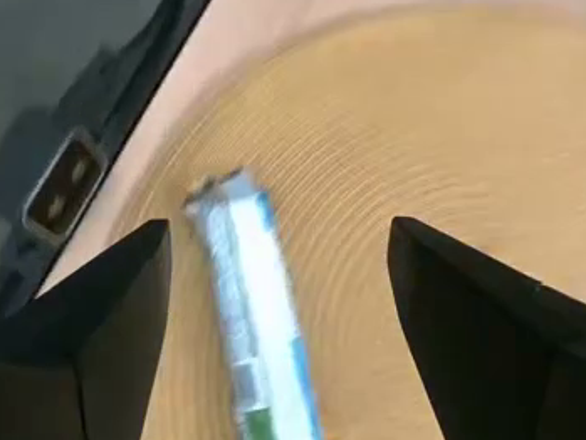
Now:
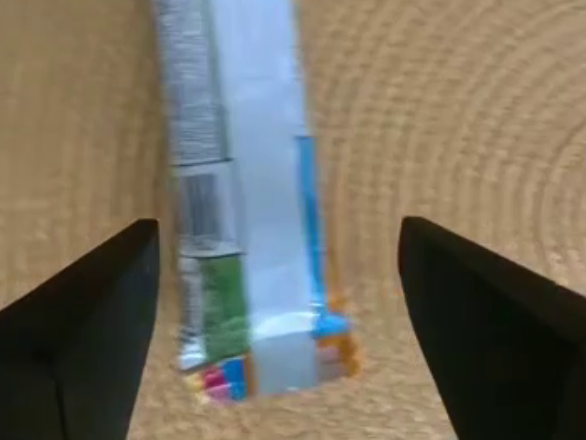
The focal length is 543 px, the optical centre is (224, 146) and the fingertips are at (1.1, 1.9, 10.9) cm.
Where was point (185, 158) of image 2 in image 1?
[234, 357]
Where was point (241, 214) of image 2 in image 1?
[270, 391]
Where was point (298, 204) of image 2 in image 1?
[297, 378]
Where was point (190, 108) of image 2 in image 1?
[235, 329]
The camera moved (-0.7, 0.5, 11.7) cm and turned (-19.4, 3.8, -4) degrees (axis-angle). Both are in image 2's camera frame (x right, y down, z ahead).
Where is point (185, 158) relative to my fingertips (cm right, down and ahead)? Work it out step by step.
Match in image 1: (234, 357)
Lens distortion: small
With the camera's turn undone = (234, 357) rotated by (19.4, -3.8, 4) degrees = (191, 163)
Parallax in x = 191 - 185 = 6 px, too small to triangulate
Depth by eye: about 11.0 cm
Right of the camera = (x - centre x) * depth / focal length = (185 - 224) * 11.0 / 543 = -0.8 cm
Down from the camera = (y - centre y) * depth / focal length = (158 - 146) * 11.0 / 543 = 0.2 cm
From the fingertips = (right, down, depth) - fingertips = (-0.8, 0.2, 11.0) - (1.1, 1.9, 10.9) = (-1.9, -1.7, 0.1) cm
Is that point where the fingertips would close? maybe
